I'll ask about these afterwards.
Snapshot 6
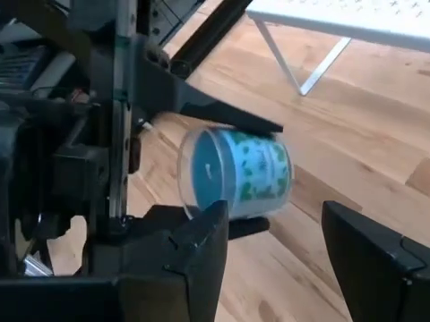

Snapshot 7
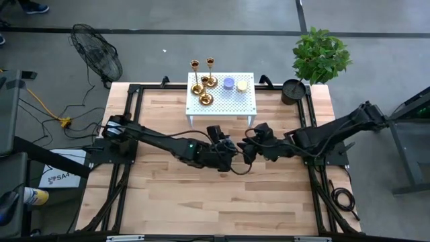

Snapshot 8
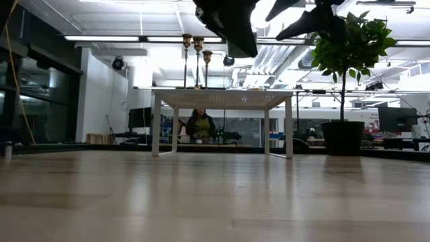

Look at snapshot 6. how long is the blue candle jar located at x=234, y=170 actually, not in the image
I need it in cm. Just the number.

6.3

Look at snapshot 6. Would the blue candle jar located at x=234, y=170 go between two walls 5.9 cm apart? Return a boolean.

True

